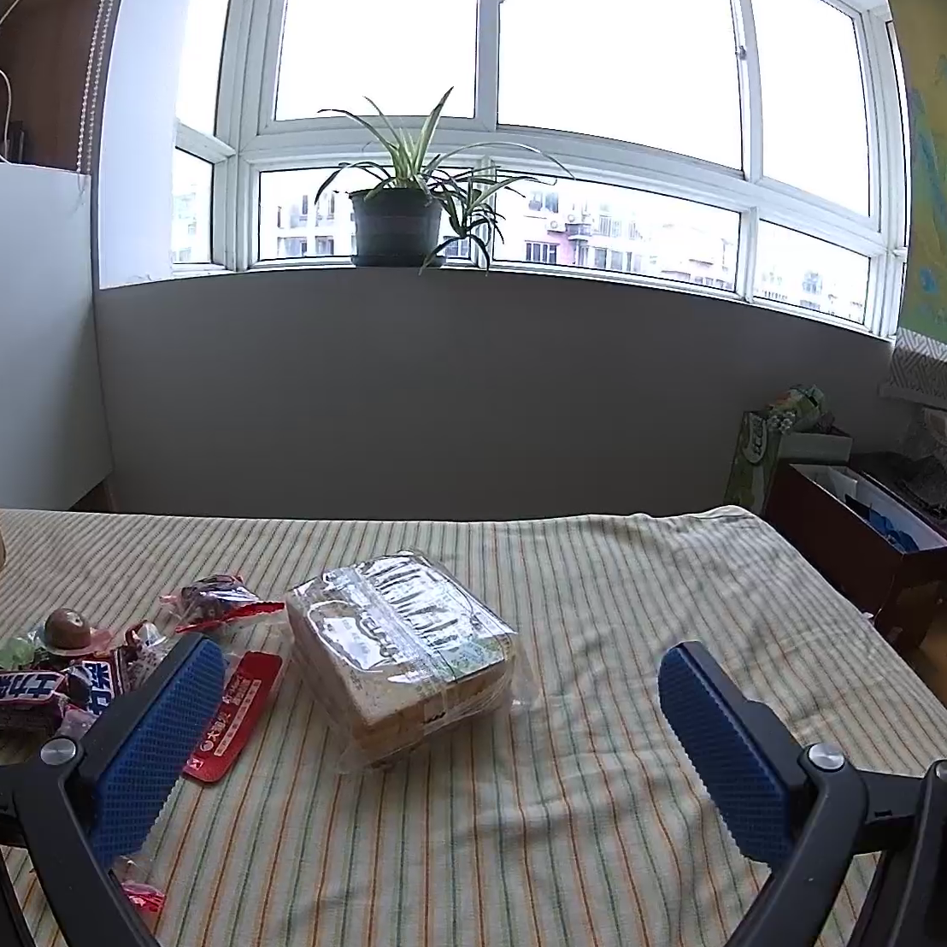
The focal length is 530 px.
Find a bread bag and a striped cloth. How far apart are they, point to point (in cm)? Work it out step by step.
Bread bag: at (405, 649), depth ≈ 21.3 cm
Striped cloth: at (520, 849), depth ≈ 15.7 cm
Gap in the image plane ≈ 7.7 cm
Depth gap = 21.3 - 15.7 = 5.6 cm
Total distance = sqrt(gap in the image plane^2 + depth gap^2) = sqrt(7.7^2 + 5.6^2) = 9.5 cm
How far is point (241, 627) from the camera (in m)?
0.271
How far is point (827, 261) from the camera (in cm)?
136.8
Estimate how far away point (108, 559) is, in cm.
32.1
